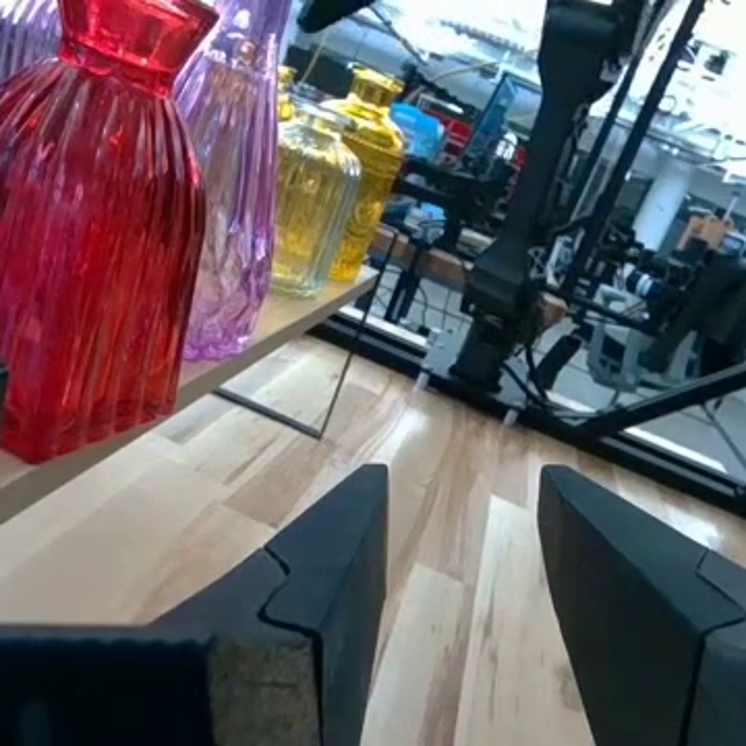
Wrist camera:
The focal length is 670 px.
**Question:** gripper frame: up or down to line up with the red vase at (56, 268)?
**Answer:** Up

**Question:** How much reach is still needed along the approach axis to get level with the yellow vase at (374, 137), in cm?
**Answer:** 31.7 cm

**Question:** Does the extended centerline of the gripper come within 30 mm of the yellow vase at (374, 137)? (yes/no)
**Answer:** No

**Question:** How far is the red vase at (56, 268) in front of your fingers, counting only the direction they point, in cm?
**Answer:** 5.6 cm

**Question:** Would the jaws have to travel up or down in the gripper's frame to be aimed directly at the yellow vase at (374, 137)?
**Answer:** Up

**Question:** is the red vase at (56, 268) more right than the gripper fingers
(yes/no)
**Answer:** No

